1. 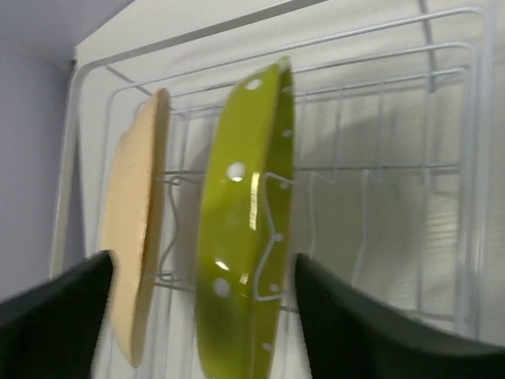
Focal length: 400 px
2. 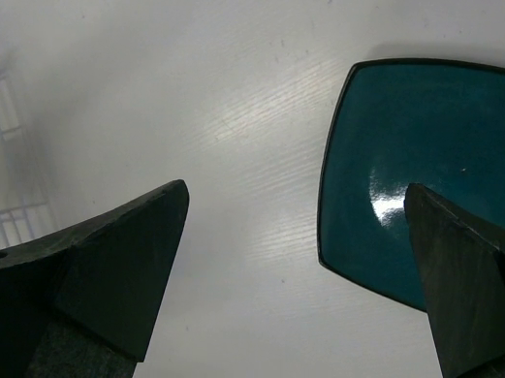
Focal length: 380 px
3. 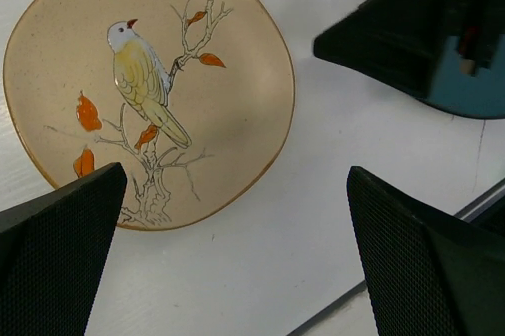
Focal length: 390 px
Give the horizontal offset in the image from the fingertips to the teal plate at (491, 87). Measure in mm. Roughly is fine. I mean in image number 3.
About 248mm right.
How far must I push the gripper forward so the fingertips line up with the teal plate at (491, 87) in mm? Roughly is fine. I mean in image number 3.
201mm forward.
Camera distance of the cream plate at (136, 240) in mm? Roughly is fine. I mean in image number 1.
It's roughly 215mm from the lens.
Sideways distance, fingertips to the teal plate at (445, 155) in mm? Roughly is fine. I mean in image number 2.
Close to 101mm right.
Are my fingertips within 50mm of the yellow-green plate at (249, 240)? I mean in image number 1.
Yep.
